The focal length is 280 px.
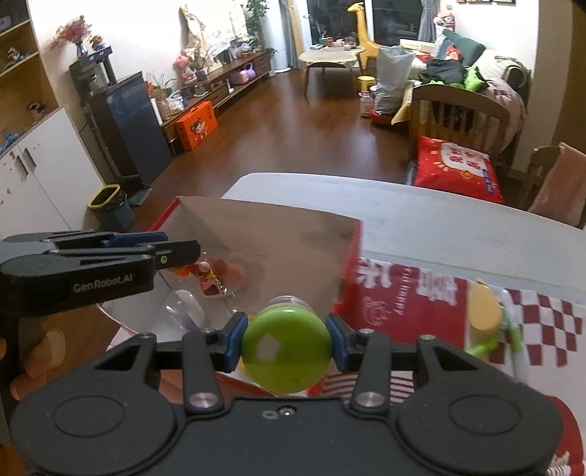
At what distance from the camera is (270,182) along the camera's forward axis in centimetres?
59.2

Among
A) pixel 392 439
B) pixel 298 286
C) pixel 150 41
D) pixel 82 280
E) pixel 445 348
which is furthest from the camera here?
pixel 150 41

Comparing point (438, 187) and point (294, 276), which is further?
point (438, 187)

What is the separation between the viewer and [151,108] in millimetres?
1942

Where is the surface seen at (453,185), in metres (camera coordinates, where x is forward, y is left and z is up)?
(0.861, -0.556, 0.187)

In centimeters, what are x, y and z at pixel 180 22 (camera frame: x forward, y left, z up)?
(226.7, 121.0, 240.3)

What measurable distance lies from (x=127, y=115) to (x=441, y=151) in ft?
6.734

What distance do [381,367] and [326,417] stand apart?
0.091 feet

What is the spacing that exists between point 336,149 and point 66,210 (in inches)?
78.95

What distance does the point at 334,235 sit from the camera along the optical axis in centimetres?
36.0

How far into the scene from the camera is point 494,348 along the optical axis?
277mm

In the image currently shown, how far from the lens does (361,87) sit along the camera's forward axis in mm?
2946

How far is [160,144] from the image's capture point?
6.999 ft

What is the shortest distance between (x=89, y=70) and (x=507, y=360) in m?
2.628

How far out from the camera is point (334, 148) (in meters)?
2.124

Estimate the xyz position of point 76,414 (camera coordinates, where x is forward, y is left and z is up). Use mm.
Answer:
(38, 47, -37)

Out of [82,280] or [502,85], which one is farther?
[502,85]

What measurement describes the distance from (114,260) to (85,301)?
0.028m

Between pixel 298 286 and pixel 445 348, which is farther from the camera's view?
pixel 298 286

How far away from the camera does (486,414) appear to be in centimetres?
4.2

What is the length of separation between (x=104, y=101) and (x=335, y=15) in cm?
380.8

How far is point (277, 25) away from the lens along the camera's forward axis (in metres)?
3.573

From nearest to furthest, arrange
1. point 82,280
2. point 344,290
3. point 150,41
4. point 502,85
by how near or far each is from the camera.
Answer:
point 82,280 < point 344,290 < point 502,85 < point 150,41
